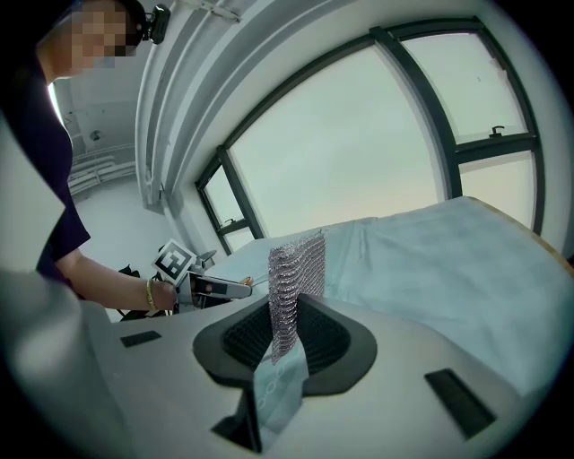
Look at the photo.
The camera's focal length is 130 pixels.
Operator: Is the surface at (x=246, y=190) nearer the camera than the surface at (x=191, y=218), or is it the reverse?
Robot: surface at (x=246, y=190)
Operator: Distance of the surface at (x=281, y=151) from the lens, in feet?
Robot: 3.3
Operator: please estimate depth for the surface at (x=408, y=271)
Use feet.
Robot: 0.7
Operator: Would you say the surface at (x=285, y=147) or the surface at (x=198, y=170) is farther from the camera?
Robot: surface at (x=198, y=170)
Operator: At what distance from the camera does the surface at (x=209, y=175) appear, in feet?
Robot: 5.4
